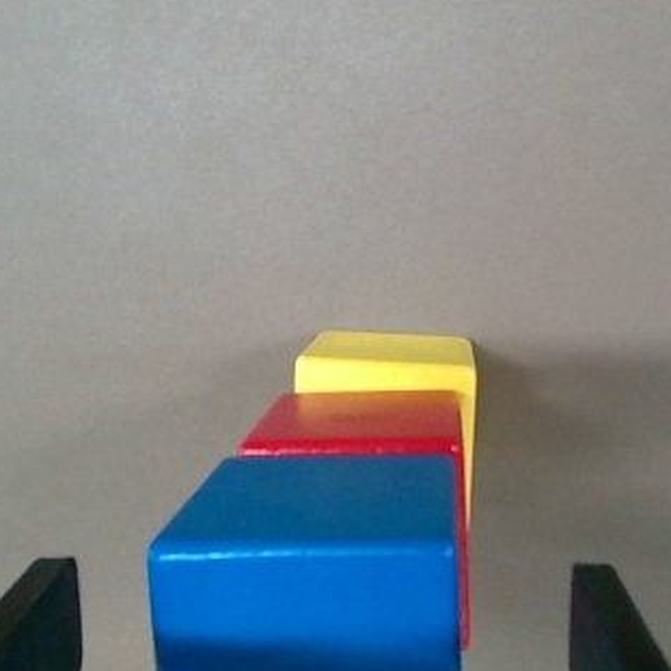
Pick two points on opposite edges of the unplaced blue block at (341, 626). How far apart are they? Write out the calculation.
Actual size: about 4.8 cm
Opposite edges: (154, 629), (459, 625)
Apparent size = sqrt((459 - 154)^2 + (629 - 625)^2) = 305 px
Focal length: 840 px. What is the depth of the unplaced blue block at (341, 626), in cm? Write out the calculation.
Distance from the camera = focal length * actual size / apparent size = 840 * 4.8 / 305 = 13.2 cm
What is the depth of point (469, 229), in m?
0.27
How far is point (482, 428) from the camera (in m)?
0.28
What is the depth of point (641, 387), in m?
0.27
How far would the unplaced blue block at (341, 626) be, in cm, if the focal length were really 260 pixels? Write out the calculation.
Distance from the camera = focal length * actual size / apparent size = 260 * 4.8 / 305 = 4.1 cm
